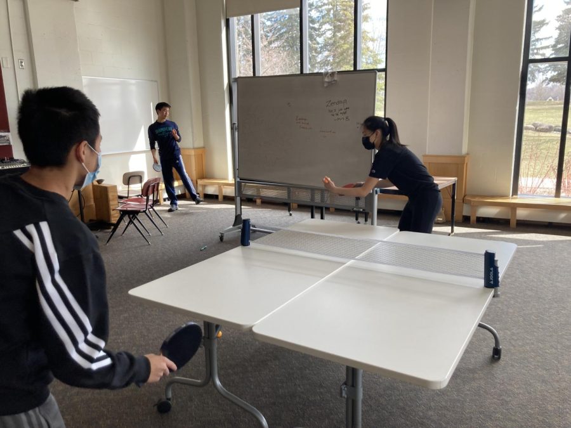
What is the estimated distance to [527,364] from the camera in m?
2.52

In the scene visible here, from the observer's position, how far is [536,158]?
579 cm

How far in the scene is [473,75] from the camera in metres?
5.75

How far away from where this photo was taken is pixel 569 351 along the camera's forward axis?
2648 mm

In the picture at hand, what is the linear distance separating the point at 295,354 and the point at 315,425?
645 mm

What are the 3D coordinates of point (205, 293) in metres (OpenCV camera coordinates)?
(-0.32, 0.31, 1.76)

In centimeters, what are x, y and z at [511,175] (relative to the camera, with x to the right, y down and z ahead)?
(295, -51, 583)

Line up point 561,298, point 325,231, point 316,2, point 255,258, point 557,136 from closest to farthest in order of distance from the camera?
1. point 255,258
2. point 325,231
3. point 561,298
4. point 557,136
5. point 316,2

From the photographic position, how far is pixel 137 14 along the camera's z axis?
7.07 m

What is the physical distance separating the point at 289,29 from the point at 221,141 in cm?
215

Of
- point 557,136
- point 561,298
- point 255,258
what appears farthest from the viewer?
point 557,136

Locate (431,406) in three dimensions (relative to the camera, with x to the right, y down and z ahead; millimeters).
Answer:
(708, 931, 2164)

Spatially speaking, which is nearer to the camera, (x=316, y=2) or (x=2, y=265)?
(x=2, y=265)

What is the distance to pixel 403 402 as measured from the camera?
7.20 feet

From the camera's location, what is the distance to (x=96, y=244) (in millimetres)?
1021

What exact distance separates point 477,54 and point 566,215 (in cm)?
230

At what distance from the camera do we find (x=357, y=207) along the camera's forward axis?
419cm

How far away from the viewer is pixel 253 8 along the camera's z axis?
22.4ft

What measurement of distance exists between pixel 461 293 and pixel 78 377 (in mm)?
1350

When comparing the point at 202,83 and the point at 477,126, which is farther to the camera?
the point at 202,83

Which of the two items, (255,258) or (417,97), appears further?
(417,97)

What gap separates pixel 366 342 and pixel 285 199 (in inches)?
133

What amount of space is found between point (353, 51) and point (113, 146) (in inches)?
152
